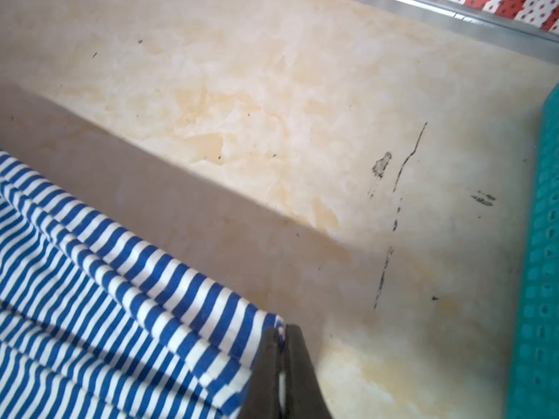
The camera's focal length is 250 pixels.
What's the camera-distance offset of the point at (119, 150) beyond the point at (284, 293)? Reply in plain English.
The depth of the point at (119, 150) minus the depth of the point at (284, 293) comes out to 46 millimetres.

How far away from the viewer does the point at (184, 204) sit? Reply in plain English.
By my estimate, the point at (184, 204) is 202 millimetres from the camera.

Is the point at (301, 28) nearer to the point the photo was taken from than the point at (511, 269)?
no

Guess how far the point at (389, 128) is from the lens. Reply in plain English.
The point at (389, 128) is at a depth of 211 millimetres.

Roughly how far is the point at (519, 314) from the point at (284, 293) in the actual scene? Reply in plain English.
The real-world distance between the point at (519, 314) and the point at (284, 293) is approximately 151 millimetres.

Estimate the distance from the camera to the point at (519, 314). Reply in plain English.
The point at (519, 314) appears at a camera distance of 158 millimetres.

